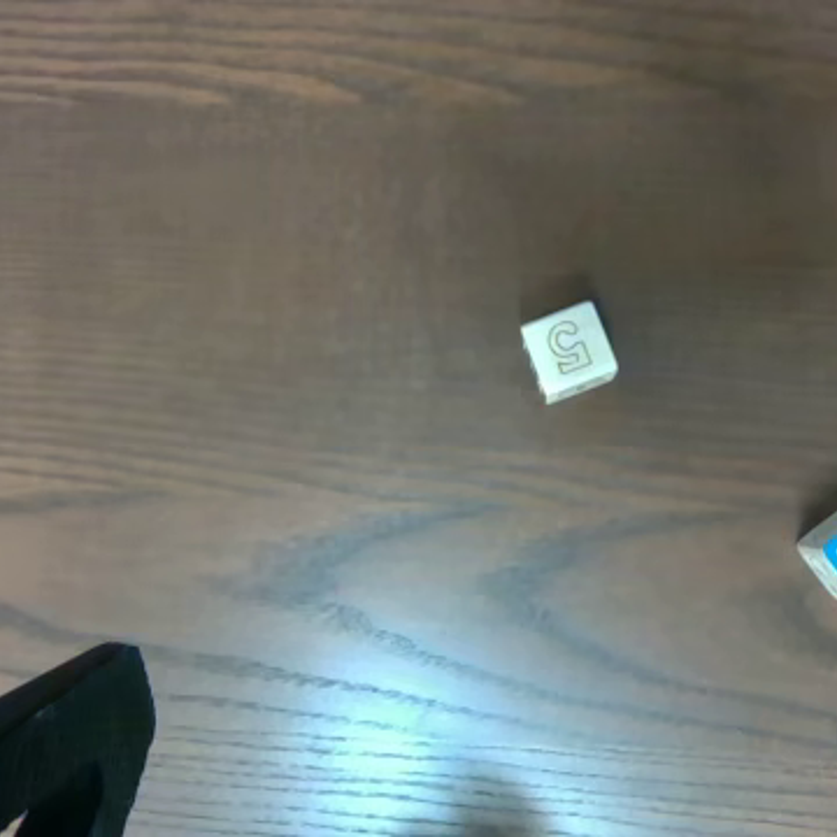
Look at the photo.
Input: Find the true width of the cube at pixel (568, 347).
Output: 0.030 m
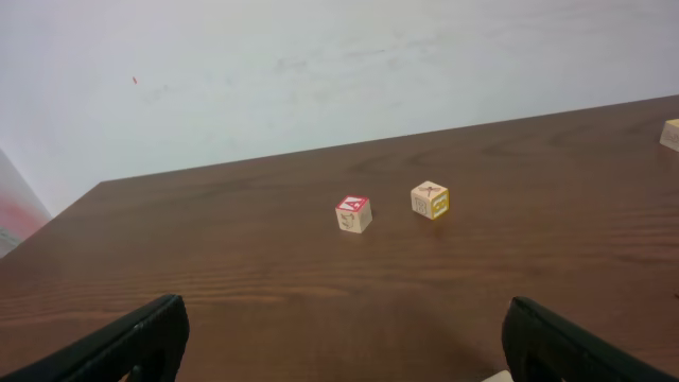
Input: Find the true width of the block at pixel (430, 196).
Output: 0.047 m
